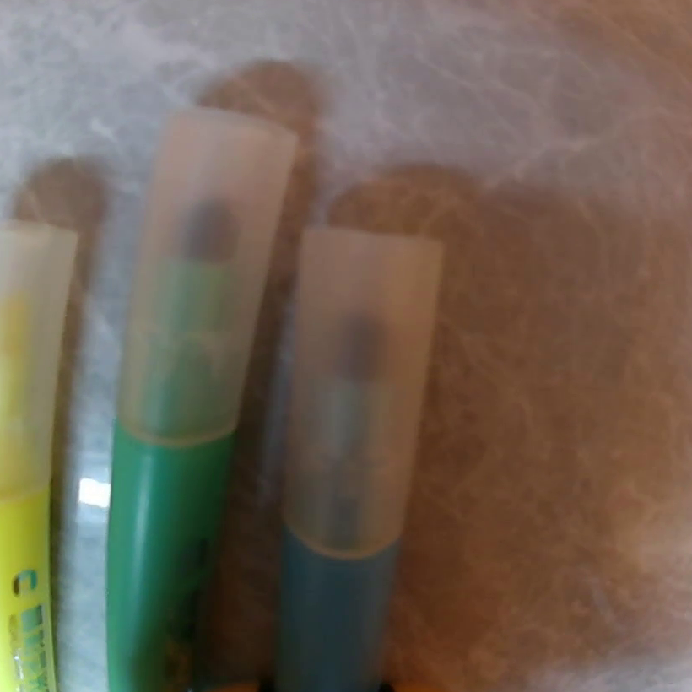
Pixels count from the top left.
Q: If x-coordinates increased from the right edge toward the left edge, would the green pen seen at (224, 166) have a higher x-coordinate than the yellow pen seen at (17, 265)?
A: no
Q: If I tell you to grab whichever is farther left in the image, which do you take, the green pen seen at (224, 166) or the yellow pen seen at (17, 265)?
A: the yellow pen
